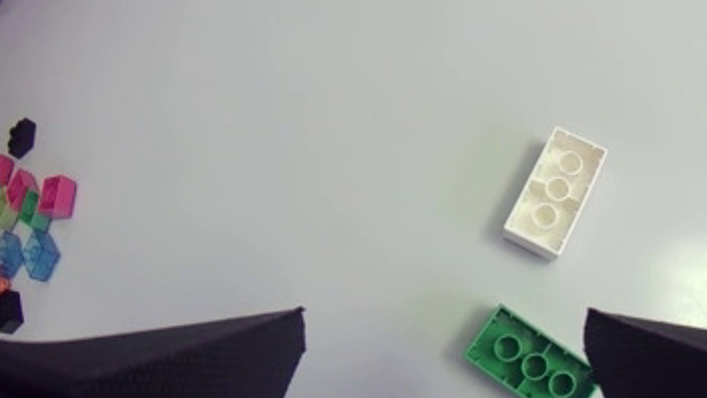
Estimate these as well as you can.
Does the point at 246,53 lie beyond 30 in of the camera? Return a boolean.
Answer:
false
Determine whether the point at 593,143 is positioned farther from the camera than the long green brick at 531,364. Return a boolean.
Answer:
true
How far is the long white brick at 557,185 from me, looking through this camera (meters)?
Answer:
0.216 m, roughly.
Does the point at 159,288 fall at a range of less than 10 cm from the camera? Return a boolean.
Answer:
false
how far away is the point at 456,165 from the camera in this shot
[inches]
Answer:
That's 10.1 in.
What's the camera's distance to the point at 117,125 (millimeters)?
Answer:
Maybe 366 mm.
